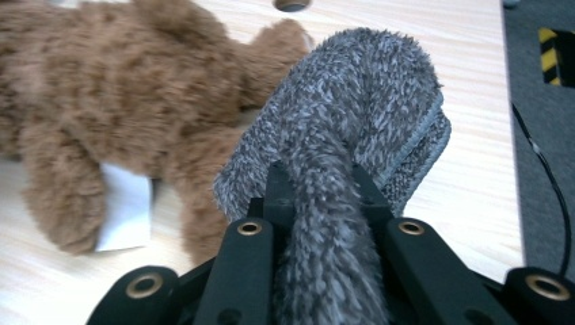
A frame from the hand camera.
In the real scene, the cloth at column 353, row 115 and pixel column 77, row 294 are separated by 23.1 cm, point to point.
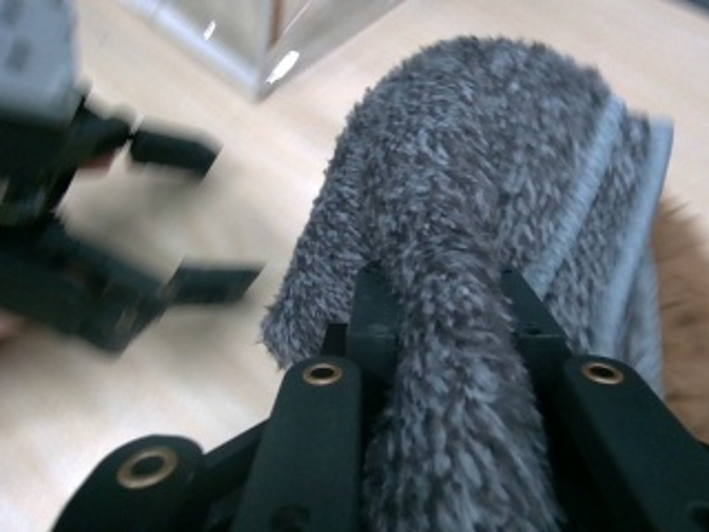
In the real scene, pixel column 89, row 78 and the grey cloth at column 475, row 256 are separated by 32.3 cm, point to point.
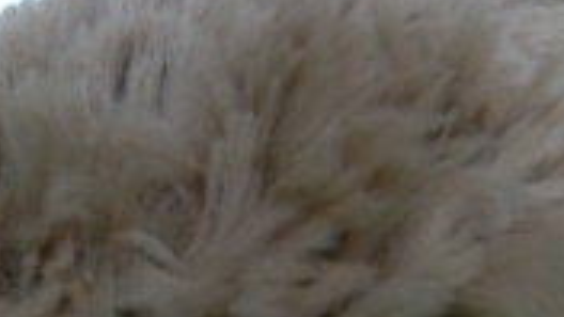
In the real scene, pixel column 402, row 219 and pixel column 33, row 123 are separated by 3.6 cm, point to point.
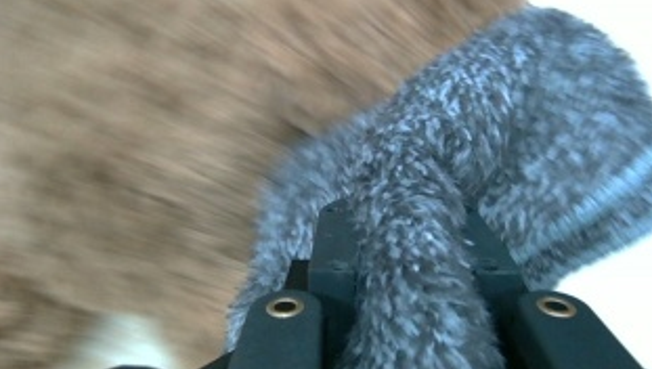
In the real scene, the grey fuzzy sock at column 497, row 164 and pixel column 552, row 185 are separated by 1.3 cm, point to point.
